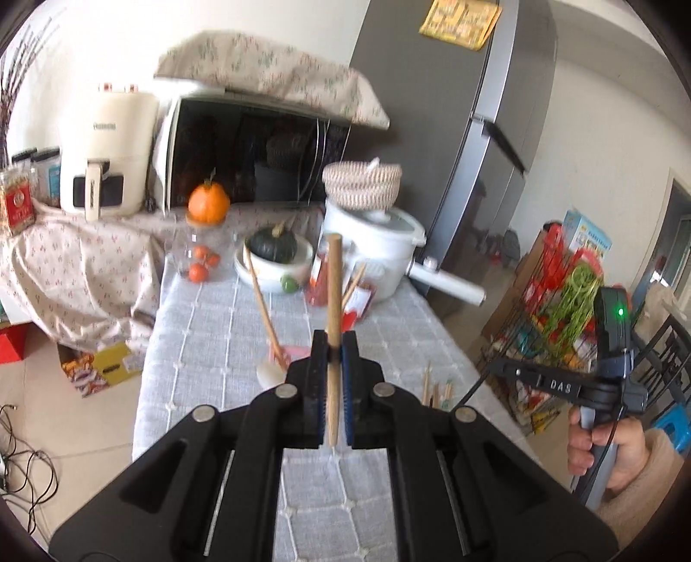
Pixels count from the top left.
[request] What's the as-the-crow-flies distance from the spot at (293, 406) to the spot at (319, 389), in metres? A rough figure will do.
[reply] roughly 0.01 m
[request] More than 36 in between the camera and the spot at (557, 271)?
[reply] No.
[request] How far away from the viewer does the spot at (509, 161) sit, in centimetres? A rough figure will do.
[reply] Estimated at 73 cm.
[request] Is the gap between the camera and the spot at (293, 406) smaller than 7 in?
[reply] Yes.
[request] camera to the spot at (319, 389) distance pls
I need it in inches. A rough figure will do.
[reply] I'd estimate 3 in.
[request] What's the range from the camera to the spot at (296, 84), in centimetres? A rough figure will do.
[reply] Approximately 47 cm.
